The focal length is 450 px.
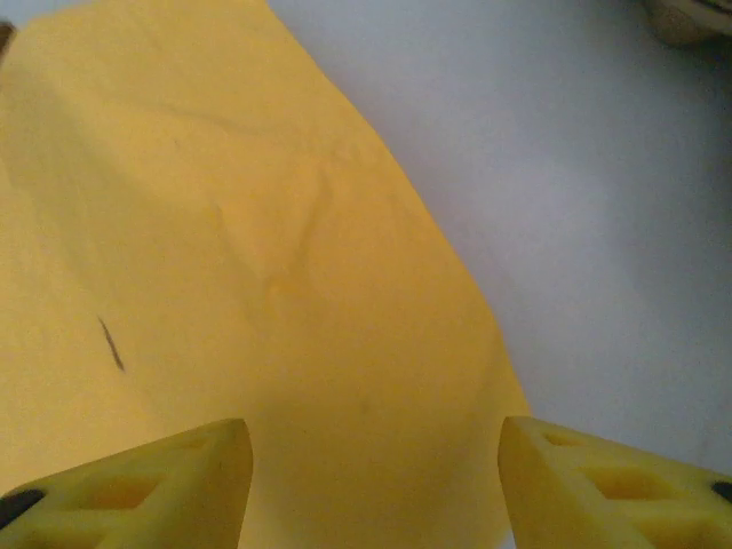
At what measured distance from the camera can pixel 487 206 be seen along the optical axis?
166mm

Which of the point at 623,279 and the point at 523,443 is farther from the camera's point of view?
the point at 623,279

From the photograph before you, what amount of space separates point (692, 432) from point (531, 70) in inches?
5.55

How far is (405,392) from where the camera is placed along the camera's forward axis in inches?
5.21

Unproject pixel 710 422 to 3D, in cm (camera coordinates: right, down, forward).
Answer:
(11.7, 5.1, 15.2)

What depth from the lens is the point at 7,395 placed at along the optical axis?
6.24 inches

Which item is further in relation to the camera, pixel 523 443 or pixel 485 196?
pixel 485 196

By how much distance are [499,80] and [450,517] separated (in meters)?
0.15

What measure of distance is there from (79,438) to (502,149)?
183 mm

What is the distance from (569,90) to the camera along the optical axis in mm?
166

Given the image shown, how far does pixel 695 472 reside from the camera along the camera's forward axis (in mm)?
66

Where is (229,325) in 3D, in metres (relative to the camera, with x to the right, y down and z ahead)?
(-0.042, 0.016, 0.136)

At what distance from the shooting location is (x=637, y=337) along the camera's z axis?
157 millimetres

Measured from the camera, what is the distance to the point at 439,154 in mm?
169

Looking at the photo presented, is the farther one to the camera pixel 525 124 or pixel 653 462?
pixel 525 124

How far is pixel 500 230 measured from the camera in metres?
0.17

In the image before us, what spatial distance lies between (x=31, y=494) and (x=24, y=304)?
4.84 inches
